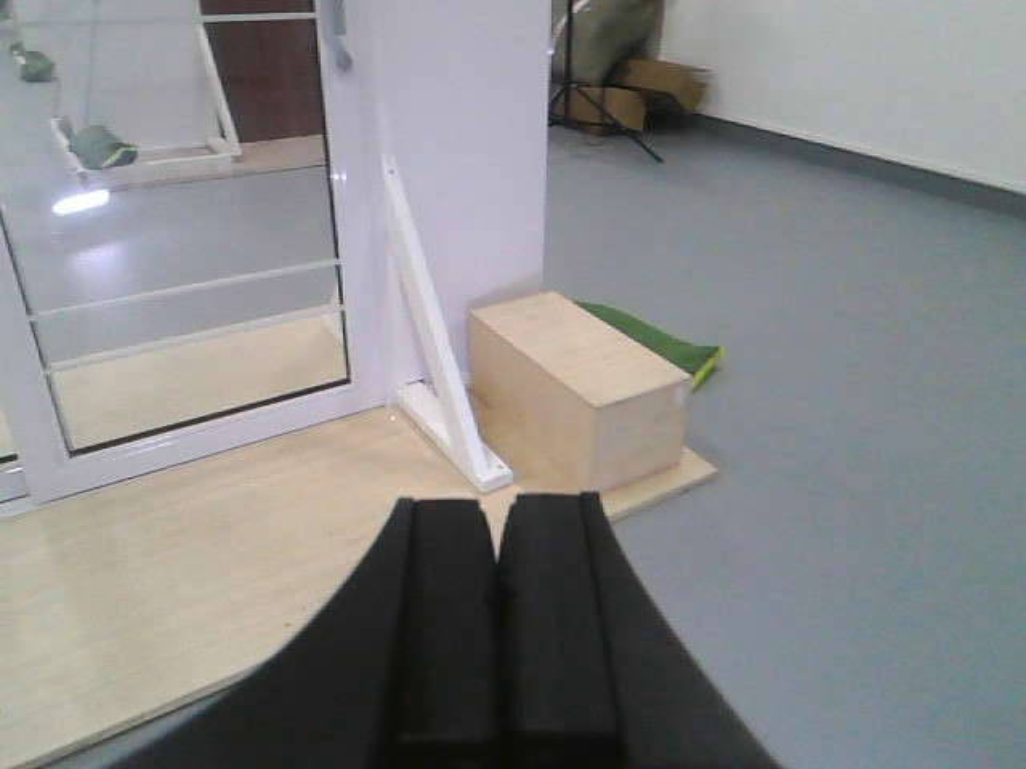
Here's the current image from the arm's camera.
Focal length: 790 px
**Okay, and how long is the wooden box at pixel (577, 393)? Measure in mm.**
Around 537 mm long.

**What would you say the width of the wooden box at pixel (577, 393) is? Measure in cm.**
Maybe 31.3 cm.

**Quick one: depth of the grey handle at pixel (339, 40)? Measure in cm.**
The depth is 144.9 cm.

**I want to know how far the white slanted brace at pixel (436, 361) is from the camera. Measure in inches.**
That's 62.3 in.

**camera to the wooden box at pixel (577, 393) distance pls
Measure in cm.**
Roughly 149.5 cm.

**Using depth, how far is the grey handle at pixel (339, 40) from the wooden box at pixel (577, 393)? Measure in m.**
Around 0.780 m, point to point.

